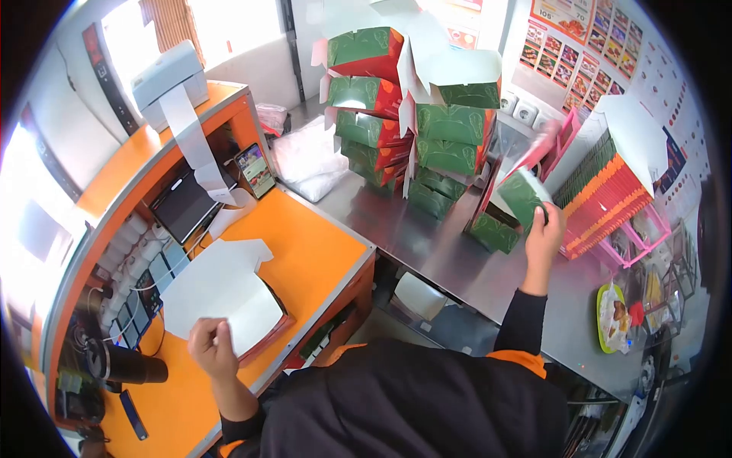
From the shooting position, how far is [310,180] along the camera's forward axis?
0.66 meters

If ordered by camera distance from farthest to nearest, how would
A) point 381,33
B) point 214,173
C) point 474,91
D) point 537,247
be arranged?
1. point 214,173
2. point 474,91
3. point 537,247
4. point 381,33

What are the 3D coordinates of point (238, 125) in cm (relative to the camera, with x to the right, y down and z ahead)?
(-29.2, -26.3, 47.3)

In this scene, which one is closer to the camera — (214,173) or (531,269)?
(531,269)

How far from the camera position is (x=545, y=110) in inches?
22.29

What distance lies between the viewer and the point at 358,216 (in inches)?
31.51

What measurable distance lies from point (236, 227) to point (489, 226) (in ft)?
2.11

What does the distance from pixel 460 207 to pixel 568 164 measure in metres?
0.36

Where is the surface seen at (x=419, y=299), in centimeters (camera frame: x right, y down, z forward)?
(21.6, 23.5, 79.8)

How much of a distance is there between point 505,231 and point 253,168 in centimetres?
63.6

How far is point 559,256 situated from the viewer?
564 mm

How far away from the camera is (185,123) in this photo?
340 millimetres

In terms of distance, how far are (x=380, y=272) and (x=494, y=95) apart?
106.5 cm

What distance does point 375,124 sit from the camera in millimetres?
406

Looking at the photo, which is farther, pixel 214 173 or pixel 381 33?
pixel 214 173

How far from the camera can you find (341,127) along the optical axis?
44.9cm

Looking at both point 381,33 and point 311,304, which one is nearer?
point 381,33

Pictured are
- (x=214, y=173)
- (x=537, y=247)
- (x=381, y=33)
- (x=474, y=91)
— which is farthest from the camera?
(x=214, y=173)

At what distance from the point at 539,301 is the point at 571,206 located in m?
0.43

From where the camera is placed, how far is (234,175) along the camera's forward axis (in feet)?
2.01

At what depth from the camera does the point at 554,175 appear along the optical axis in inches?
19.15

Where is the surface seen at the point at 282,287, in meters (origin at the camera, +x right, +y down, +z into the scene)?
(-0.174, 0.125, 0.510)

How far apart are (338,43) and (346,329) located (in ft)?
3.85
